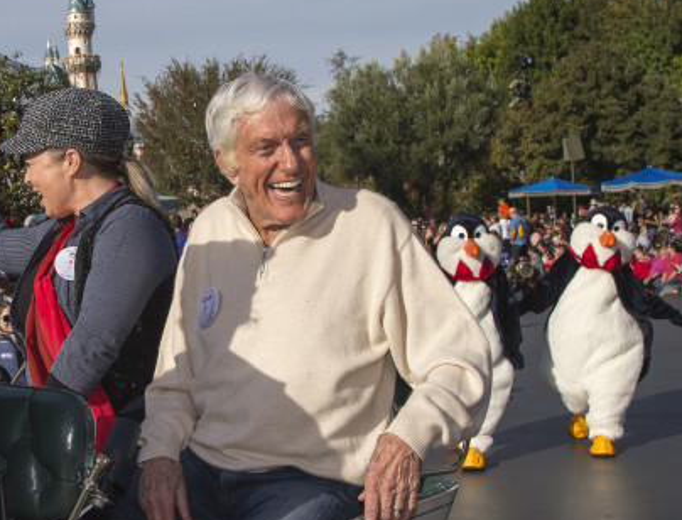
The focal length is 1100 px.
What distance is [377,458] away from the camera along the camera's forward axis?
7.54 feet

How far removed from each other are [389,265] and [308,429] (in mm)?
417

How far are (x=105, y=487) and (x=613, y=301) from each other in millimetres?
5458

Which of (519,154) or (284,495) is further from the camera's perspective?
(519,154)

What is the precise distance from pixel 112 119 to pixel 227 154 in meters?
0.46

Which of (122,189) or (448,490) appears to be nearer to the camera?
(448,490)

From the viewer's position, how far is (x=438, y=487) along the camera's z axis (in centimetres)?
249

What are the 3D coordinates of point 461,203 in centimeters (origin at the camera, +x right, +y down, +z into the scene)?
(521, -244, 4755)

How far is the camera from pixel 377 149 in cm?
4538

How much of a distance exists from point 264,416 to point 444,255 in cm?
451

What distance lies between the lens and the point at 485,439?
257 inches

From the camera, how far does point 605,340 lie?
687 centimetres

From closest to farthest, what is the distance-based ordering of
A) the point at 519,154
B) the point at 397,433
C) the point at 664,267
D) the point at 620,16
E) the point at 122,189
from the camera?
the point at 397,433, the point at 122,189, the point at 664,267, the point at 519,154, the point at 620,16

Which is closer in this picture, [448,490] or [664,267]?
[448,490]

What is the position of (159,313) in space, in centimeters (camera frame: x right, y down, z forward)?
(-48, 14, 294)

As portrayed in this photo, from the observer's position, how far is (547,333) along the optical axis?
7.27 meters

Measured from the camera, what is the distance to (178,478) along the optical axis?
2501mm

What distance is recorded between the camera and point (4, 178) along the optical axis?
1221 centimetres

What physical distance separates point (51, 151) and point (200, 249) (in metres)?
0.55

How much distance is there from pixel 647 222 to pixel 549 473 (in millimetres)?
19986

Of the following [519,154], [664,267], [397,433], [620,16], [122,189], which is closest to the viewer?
[397,433]

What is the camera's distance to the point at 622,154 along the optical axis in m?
41.6

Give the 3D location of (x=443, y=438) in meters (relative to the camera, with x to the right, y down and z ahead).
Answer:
(0.22, 0.38, 2.35)
